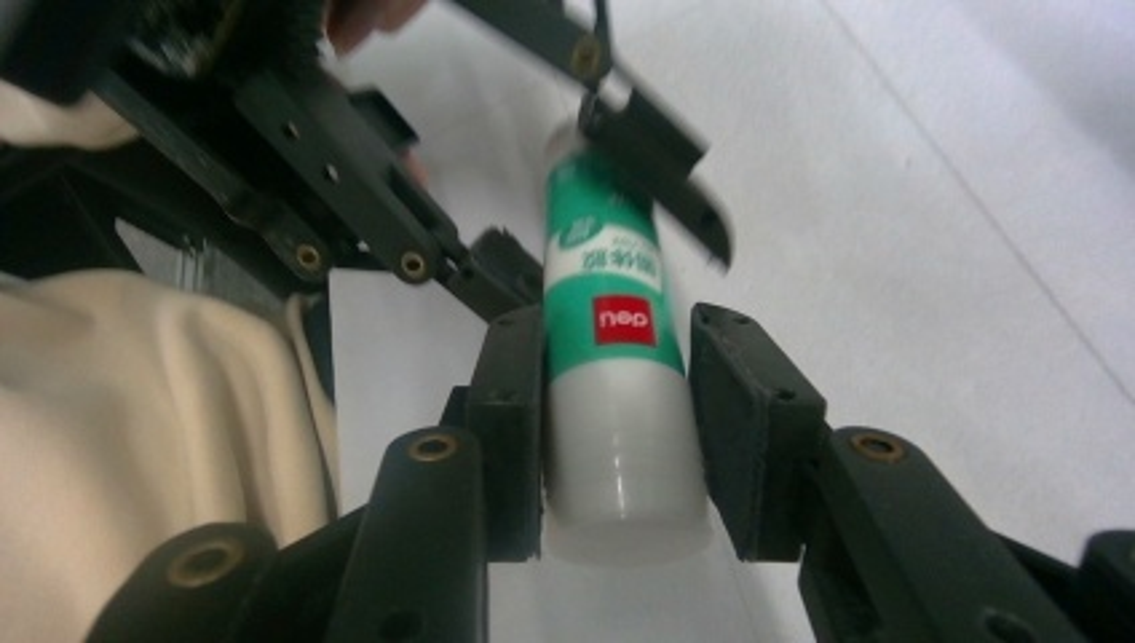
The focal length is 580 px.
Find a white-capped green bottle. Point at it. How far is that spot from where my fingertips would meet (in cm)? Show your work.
Where the fingertips would meet: at (612, 354), depth ≈ 11.2 cm
White-capped green bottle: at (625, 456), depth ≈ 7.6 cm
Ahead = object depth − fingertip depth = 7.6 − 11.2 = -3.6 cm
Right of the fingertips ≈ -0.1 cm
Down from the fingertips ≈ 1.1 cm
Straight-line distance = √(ahead² + right² + down²) = √((-3.6)² + (-0.1)² + 1.1²) = 3.8 cm
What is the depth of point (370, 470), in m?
0.18
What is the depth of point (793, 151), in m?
0.17
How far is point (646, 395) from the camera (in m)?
0.08
